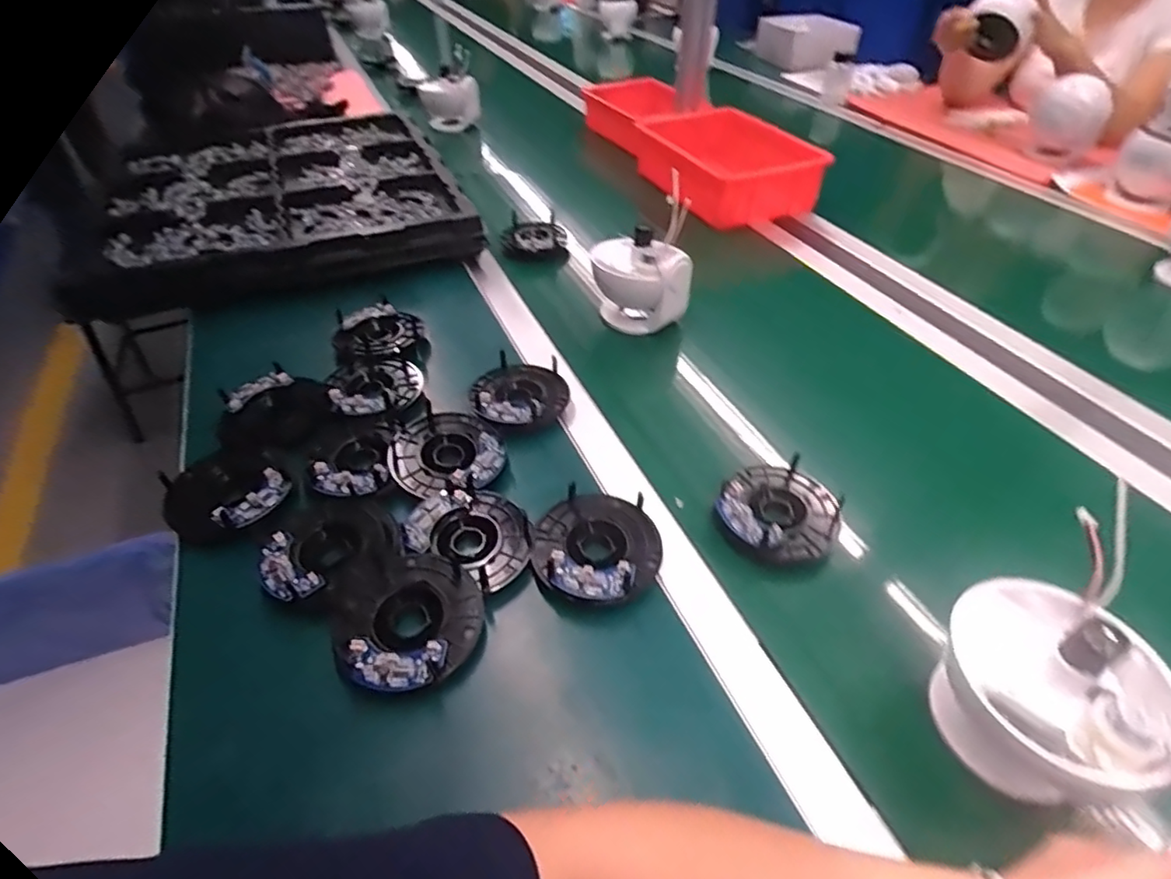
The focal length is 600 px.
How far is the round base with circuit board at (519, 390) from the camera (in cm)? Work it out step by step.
Edge pixels: (468, 394), (570, 394)
Actual span: about 10.5 cm
Span in the image = 570 - 468 = 102 px
Distance from the camera = focal length * actual span / span in the image = 600 * 10.5 / 102 = 61.8 cm
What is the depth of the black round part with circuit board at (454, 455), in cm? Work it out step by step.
Edge pixels: (386, 456), (507, 456)
Actual span: about 11.1 cm
Span in the image = 507 - 386 = 121 px
Distance from the camera = focal length * actual span / span in the image = 600 * 11.1 / 121 = 55.0 cm
